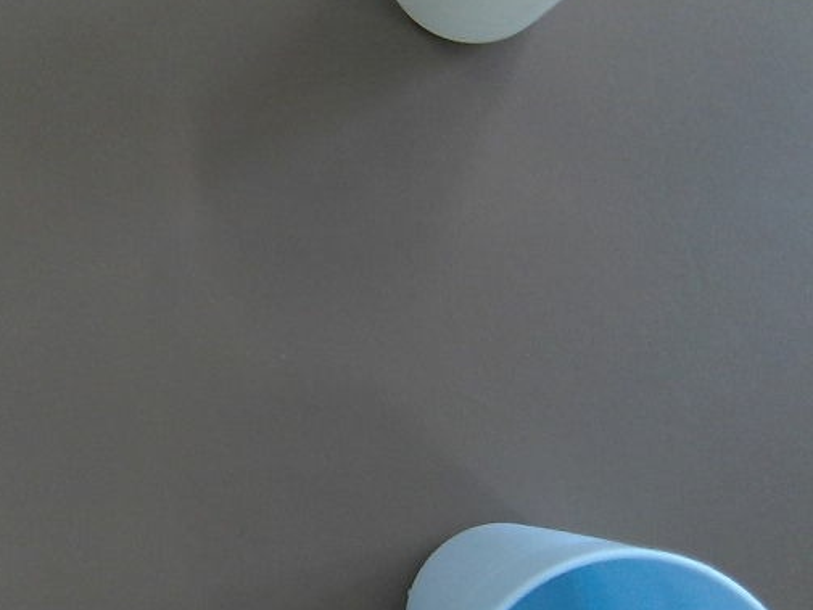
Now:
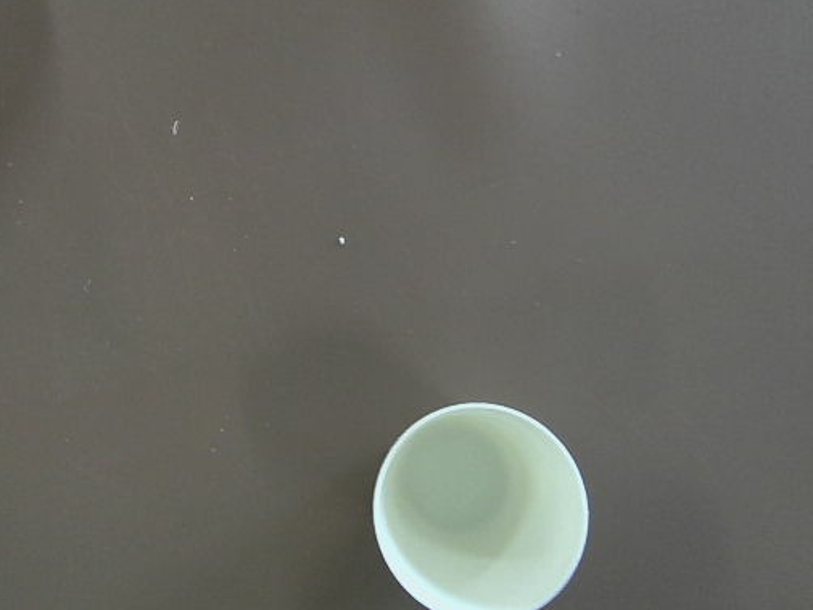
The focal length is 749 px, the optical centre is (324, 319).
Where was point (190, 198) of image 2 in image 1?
out of view
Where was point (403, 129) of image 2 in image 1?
out of view
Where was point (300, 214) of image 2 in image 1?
out of view
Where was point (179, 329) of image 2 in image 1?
out of view
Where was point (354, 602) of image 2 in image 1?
[296, 107]
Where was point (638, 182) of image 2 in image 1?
out of view
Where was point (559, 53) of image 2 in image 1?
out of view
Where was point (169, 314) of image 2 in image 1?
out of view
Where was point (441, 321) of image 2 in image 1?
out of view
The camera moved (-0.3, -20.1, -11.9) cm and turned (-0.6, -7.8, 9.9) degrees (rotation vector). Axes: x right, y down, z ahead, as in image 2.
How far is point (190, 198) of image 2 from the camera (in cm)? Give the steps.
Match in image 1: out of view, so can't triangulate
Estimated depth ≈ 36.9 cm
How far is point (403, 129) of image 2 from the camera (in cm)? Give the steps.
Match in image 1: out of view, so can't triangulate
Estimated depth ≈ 36.4 cm
